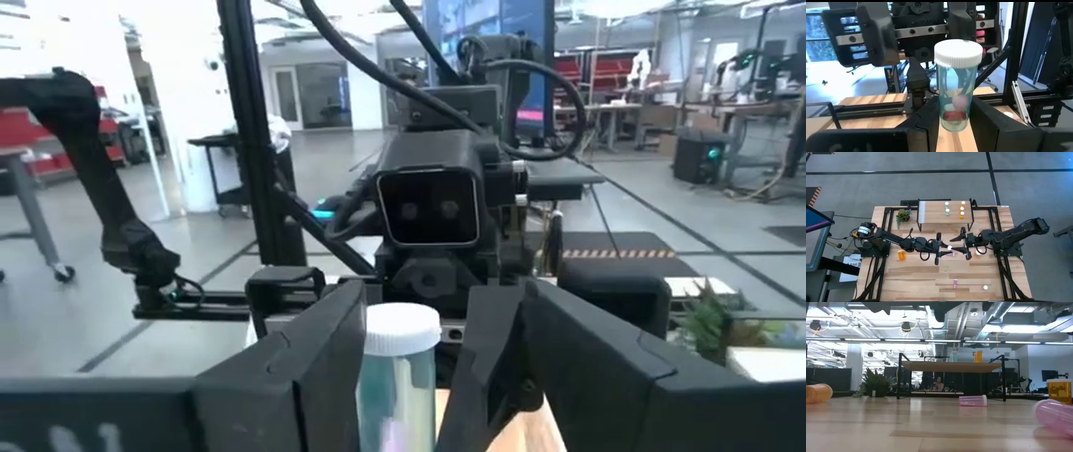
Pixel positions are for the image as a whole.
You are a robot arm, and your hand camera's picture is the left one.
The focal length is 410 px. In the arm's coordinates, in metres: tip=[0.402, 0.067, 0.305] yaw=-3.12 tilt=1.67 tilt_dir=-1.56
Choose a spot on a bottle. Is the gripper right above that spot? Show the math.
Bottle: pixel (403, 364)
Where the gripper would land: (449, 329)
Error right in the picture ≈ -0.012 m
Error up in the picture ≈ -0.006 m
Picture right, in the arm's axes = (cos(yaw), sin(yaw)) = (cos(-3.12), sin(-3.12)) = (-1.000, -0.022)
Picture up, in the arm's axes = (-sin(yaw), cos(yaw)) = (0.022, -1.000)
Move = error right · picture right + error up · picture up = -0.012 · (-1.000, -0.022) + (-0.006) · (0.022, -1.000) = (0.012, 0.006) m
Goal = tip + move = (0.402, 0.067) + (0.012, 0.006) = (0.414, 0.073) m
Length of the move = √(0.012² + 0.006²) = 0.013 m
Lined up (within 0.02 m)? 0.013 < 0.02, so yes
